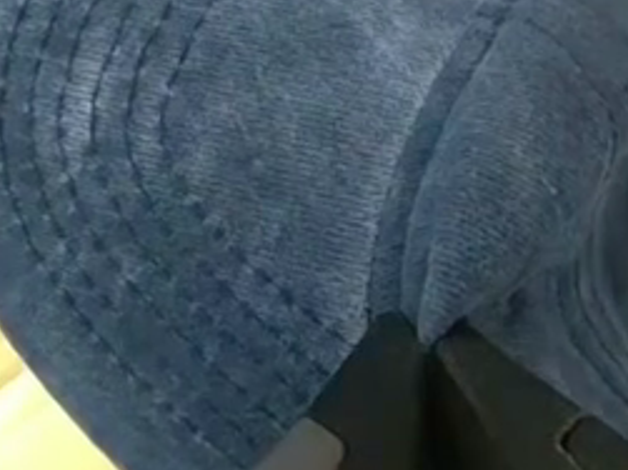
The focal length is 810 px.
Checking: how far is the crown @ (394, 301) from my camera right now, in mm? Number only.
101

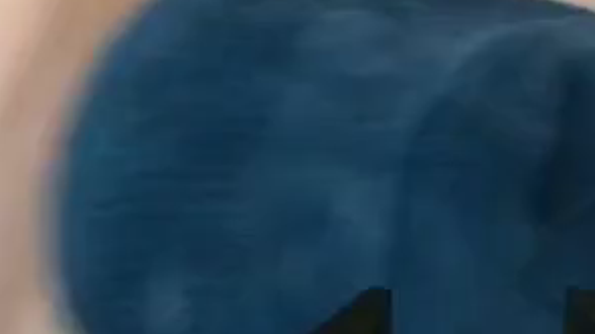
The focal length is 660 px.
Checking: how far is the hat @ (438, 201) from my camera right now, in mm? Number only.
149

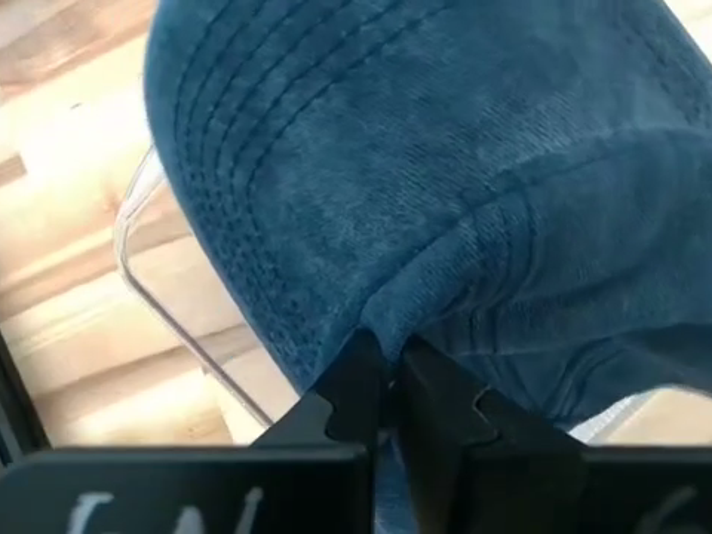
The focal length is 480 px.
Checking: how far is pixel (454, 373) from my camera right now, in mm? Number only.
81

